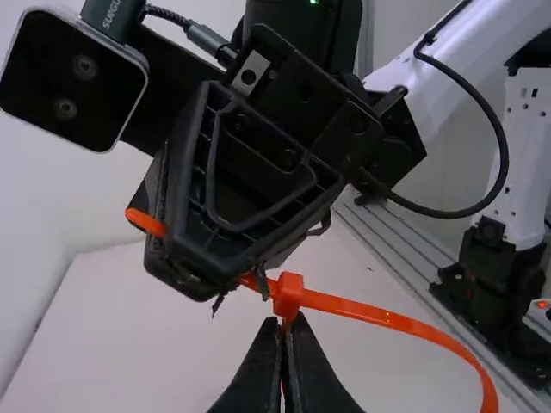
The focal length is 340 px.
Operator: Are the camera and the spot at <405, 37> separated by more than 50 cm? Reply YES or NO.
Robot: YES
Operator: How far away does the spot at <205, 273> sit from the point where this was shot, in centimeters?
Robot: Depth: 6.9 cm.
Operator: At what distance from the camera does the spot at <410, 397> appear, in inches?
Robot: About 17.2 in.
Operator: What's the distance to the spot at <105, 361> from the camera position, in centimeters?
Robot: The spot at <105, 361> sits about 53.5 cm away.
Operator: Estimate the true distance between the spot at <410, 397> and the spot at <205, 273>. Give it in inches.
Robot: My estimate is 18.6 in.
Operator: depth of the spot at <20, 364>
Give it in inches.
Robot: Maybe 21.6 in.
